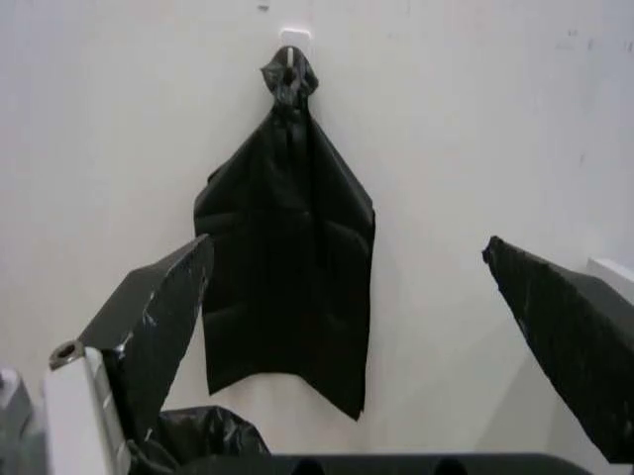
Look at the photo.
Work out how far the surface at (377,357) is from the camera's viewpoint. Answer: 58.8 centimetres.
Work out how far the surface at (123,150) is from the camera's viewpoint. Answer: 55.2 centimetres.
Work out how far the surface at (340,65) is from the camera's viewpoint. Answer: 49.7 centimetres.
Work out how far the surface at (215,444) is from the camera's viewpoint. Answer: 39.4 centimetres.
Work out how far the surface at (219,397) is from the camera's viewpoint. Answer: 63.1 centimetres.
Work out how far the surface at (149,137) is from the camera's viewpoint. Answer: 54.4 centimetres.
